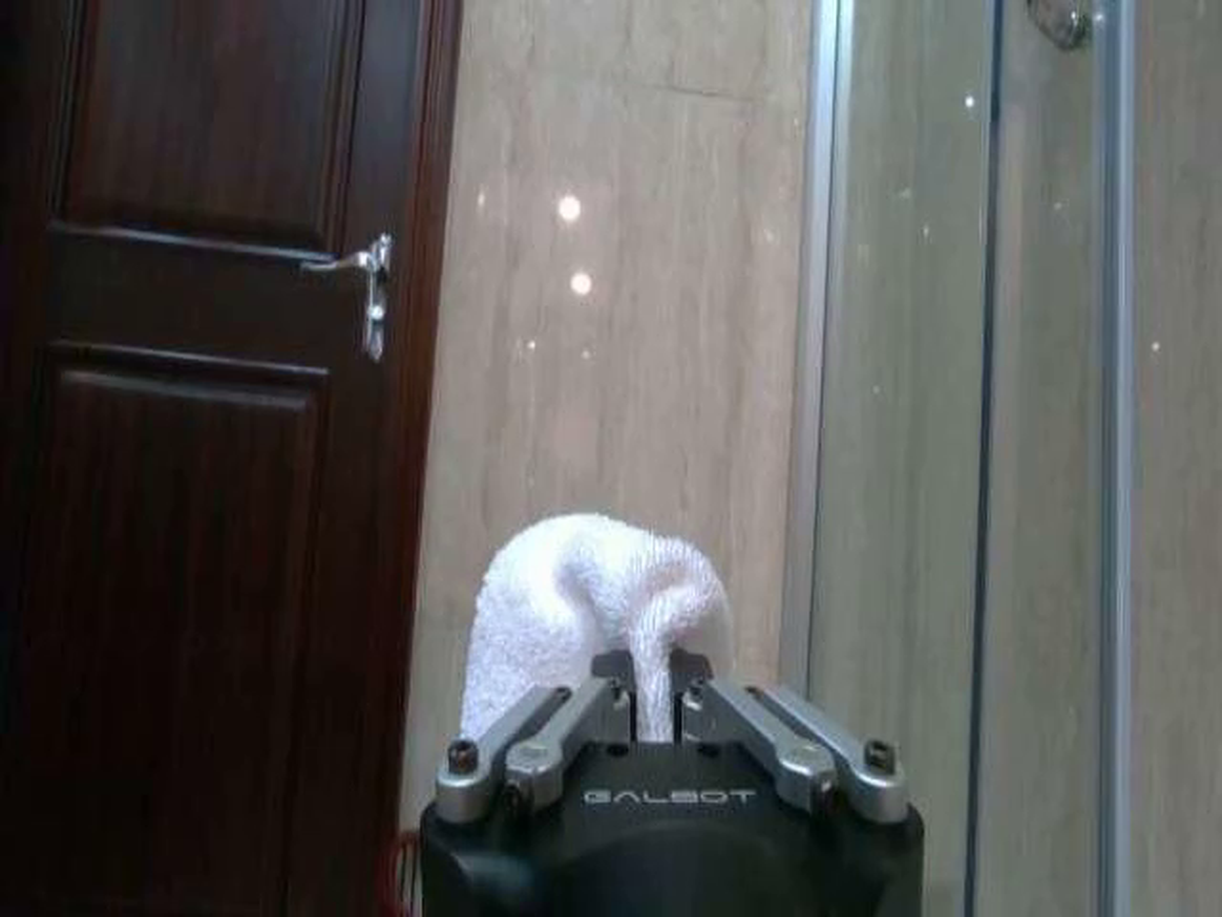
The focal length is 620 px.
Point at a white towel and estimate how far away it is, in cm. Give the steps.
Location: (583, 587)
Edge pixels: (474, 624), (730, 630)
Size in the image = sqrt((730 - 474)^2 + (630 - 624)^2) = 256 px
Real size ≈ 9.5 cm
Distance = focal length * real size / size in the image = 620 * 9.5 / 256 = 23.0 cm
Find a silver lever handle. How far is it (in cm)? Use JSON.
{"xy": [371, 262], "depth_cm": 95.7}
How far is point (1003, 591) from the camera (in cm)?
46.3
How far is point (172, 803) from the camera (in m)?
0.912
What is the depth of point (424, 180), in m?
0.859
